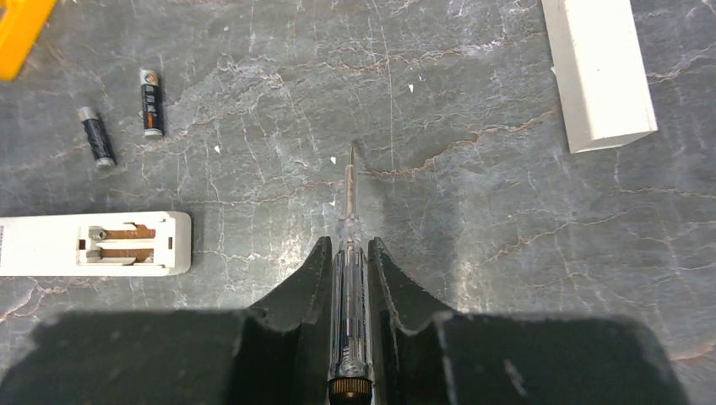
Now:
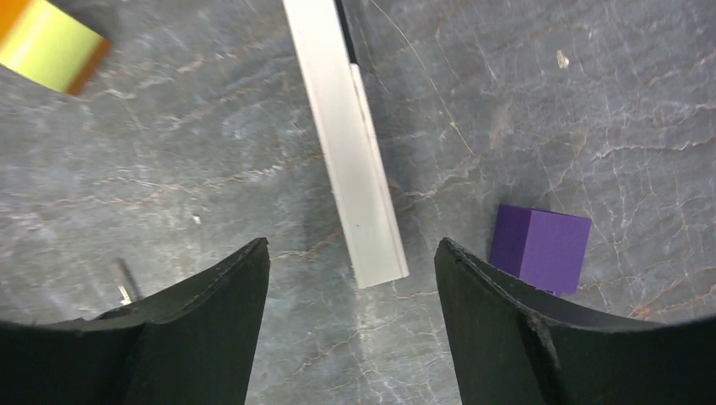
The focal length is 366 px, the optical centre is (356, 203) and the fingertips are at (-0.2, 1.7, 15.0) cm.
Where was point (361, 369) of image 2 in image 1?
[567, 269]
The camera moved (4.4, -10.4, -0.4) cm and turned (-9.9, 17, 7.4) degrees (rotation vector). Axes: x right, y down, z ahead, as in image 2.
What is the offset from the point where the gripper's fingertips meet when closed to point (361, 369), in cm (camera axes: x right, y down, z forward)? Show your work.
In image 1: (567, 269)
Lens distortion: small
Corrected for the turn = (567, 269) rotated by (9.9, -17, -7.4) degrees = (441, 183)
Disparity in y = 183 - 369 = -186 px
Pixels from centre = 183 - 203 = -20 px
Depth = (focal length × move down - pixels from centre × move ahead) / disparity = (366 × (-10.4) - (-20) × (-0.4)) / (-186) = (-3806.4 - 8) / (-186) = -3814.4 / (-186) = 20.5 cm
Right of the camera = (x - centre x) × depth / focal length = (361 - 356) × 20.5 / 366 = 0.3 cm
Down from the camera = (y - centre y) × depth / focal length = (369 - 203) × 20.5 / 366 = 9.3 cm
From the fingertips = (right, down, depth) - fingertips = (0.3, 9.3, 20.5) - (-0.2, 1.7, 15.0) = (0.5, 7.6, 5.5) cm
Between the fingers? no
